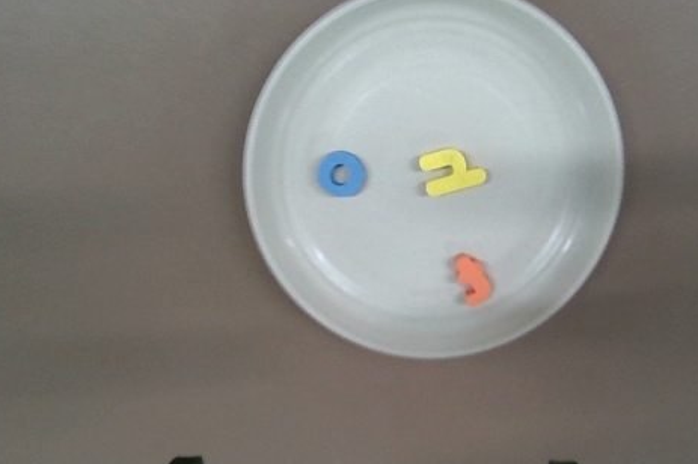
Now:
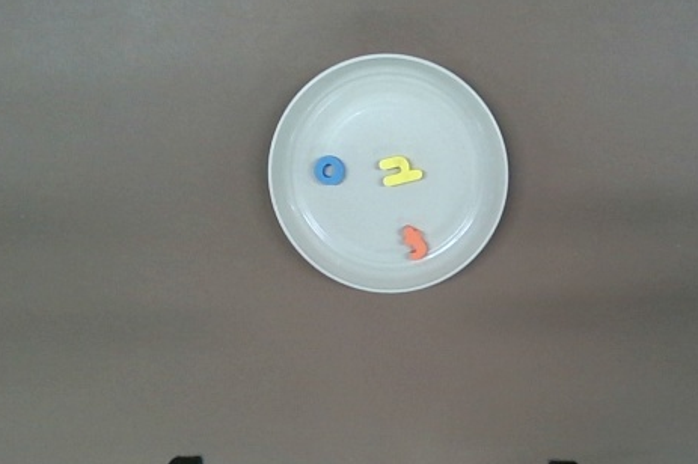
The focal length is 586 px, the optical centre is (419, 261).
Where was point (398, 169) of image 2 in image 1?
[449, 169]
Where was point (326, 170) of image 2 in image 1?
[336, 174]
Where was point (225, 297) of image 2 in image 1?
[187, 367]
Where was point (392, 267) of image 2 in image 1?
[439, 316]
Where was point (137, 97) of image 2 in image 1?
[30, 64]
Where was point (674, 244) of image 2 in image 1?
out of view
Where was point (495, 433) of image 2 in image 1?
out of view
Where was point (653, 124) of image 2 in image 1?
out of view
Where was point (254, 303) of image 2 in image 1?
[231, 374]
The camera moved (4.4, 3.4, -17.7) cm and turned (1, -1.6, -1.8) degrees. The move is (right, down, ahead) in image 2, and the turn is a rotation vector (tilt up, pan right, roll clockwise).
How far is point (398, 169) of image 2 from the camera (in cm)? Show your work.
In image 1: (449, 169)
Lens distortion: small
Without the rotation = (449, 169) rotated by (-1, 1.6, 1.8) degrees = (468, 181)
Shift in x = 468 - 398 = 70 px
Pixels from centre = 468 - 419 = 49 px
Depth = (focal length * move right - pixels from centre * move ahead) / shift = (586 * 4.4 - 49 * (-17.7)) / 70 = (2578.4 - (-867.3)) / 70 = 3445.7 / 70 = 49.2 cm
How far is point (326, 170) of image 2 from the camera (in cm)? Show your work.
In image 1: (336, 174)
Lens distortion: small
Without the rotation = (336, 174) rotated by (-1, 1.6, 1.8) degrees = (355, 182)
Shift in x = 355 - 326 = 29 px
Pixels from centre = 355 - 419 = -64 px
Depth = (focal length * move right - pixels from centre * move ahead) / shift = (586 * 4.4 - (-64) * (-17.7)) / 29 = (2578.4 - 1132.8) / 29 = 1445.6 / 29 = 49.8 cm
